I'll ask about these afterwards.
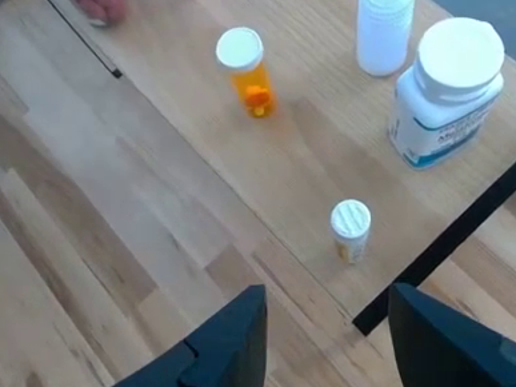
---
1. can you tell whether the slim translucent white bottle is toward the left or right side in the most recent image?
right
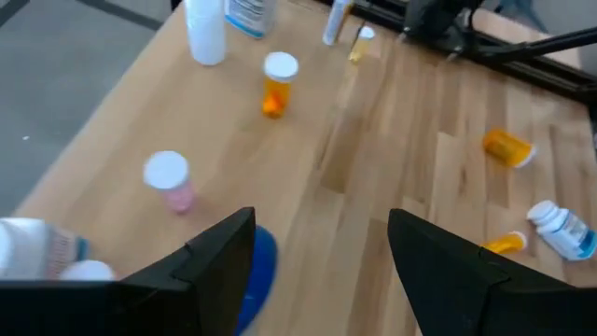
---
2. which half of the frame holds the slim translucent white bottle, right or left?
left
